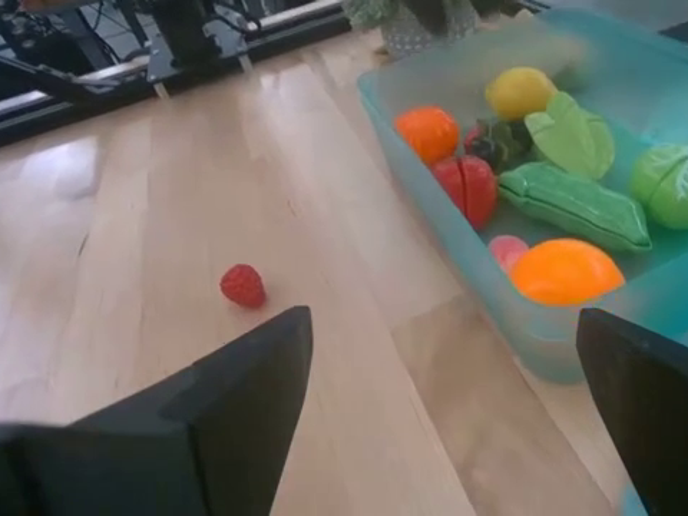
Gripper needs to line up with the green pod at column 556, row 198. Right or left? Right.
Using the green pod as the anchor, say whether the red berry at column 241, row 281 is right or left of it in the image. Left.
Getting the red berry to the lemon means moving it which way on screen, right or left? Right.
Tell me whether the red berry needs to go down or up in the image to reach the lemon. Up.
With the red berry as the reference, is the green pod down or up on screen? Up.
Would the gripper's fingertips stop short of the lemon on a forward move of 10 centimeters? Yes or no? Yes.
